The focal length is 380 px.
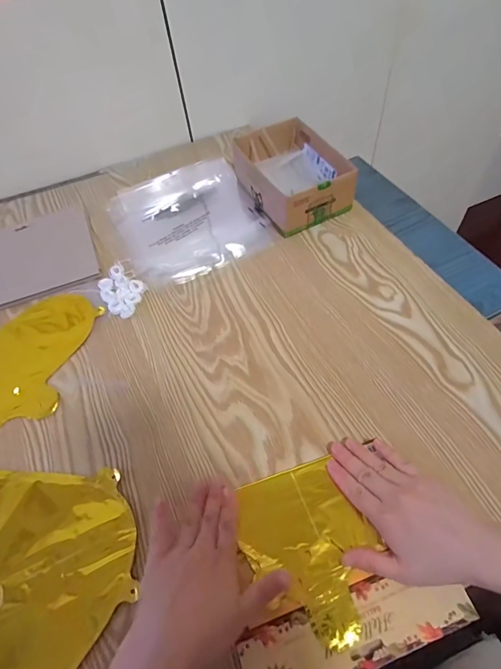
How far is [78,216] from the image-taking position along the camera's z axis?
646 millimetres

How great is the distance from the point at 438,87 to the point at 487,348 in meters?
1.205

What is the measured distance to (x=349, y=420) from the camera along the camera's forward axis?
0.407 m

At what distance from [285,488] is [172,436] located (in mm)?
137

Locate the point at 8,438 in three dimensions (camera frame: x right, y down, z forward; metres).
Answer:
(-0.270, 0.117, 0.427)

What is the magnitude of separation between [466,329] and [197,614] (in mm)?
417

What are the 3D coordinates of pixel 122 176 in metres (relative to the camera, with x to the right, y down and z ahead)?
(-0.234, -0.289, 0.707)

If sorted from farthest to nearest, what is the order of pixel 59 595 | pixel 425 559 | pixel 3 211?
pixel 3 211 > pixel 59 595 > pixel 425 559

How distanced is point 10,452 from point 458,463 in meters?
0.478

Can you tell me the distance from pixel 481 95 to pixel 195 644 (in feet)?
5.083

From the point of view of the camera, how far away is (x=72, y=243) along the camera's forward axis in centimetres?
61.4

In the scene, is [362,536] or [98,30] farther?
[98,30]

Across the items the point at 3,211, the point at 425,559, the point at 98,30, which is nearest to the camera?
the point at 425,559

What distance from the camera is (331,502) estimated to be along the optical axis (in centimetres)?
35.5

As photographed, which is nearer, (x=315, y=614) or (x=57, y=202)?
(x=315, y=614)

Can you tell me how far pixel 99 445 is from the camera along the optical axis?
417 millimetres

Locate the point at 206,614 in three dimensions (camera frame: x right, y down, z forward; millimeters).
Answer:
(-33, 209, 277)

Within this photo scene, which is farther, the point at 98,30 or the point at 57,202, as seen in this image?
the point at 57,202

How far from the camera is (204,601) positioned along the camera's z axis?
28.2 cm

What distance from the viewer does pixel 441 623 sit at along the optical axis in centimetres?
29.7

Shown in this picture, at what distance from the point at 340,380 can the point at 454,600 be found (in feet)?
0.736

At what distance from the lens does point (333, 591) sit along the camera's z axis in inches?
12.41

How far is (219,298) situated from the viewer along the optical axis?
1.714ft
